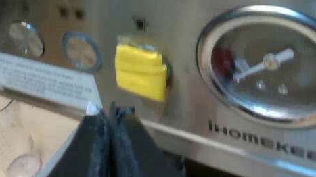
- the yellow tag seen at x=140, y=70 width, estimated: 2.1 centimetres
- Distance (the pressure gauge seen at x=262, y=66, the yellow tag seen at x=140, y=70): 4.4 centimetres
